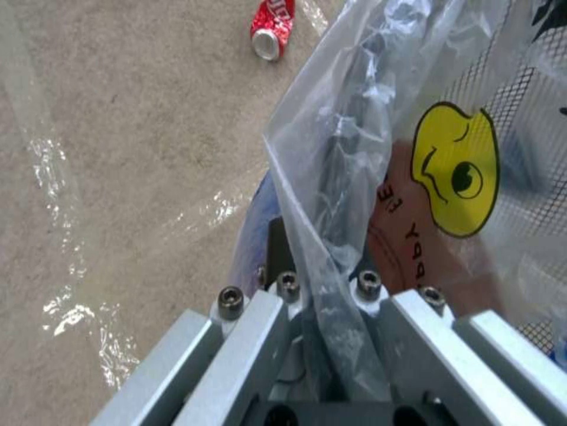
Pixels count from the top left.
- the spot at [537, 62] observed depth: 0.140 m
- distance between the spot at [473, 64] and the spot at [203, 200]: 0.375 m
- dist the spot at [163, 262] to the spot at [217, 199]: 0.106 m
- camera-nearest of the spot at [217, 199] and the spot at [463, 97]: the spot at [463, 97]
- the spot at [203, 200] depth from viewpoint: 0.448 m
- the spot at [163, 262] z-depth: 0.407 m
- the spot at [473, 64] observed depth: 0.151 m
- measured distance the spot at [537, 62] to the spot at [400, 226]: 0.095 m
